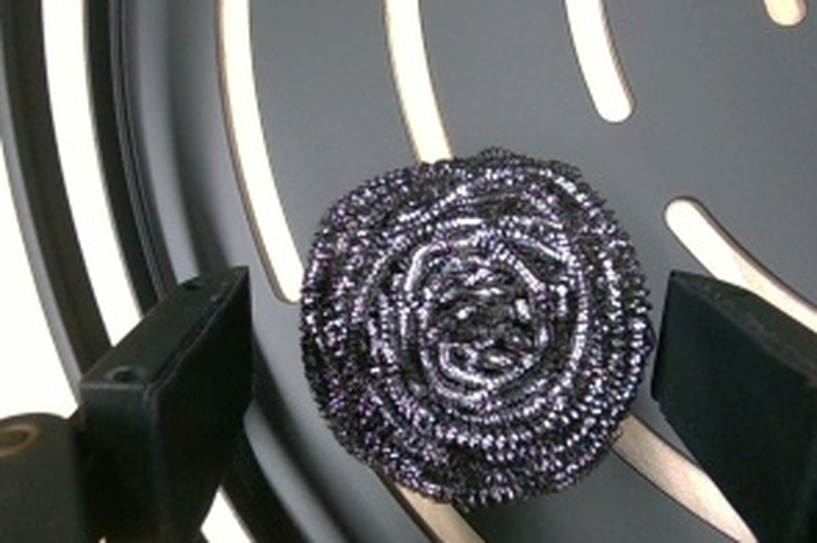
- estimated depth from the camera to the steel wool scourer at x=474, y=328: 9.2 centimetres.
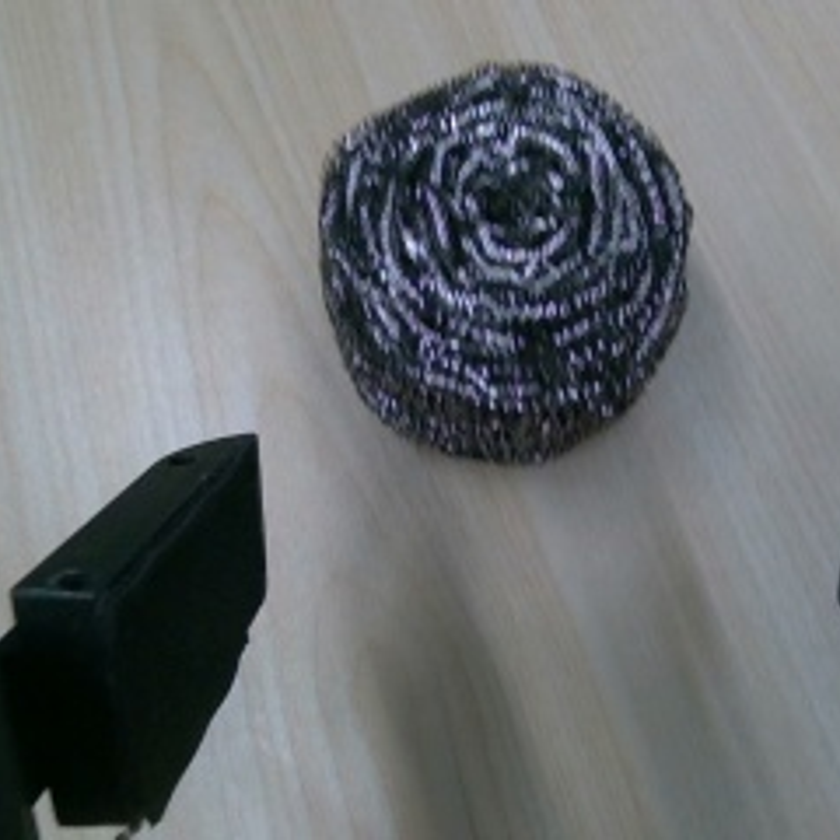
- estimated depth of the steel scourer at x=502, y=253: 10.7 centimetres.
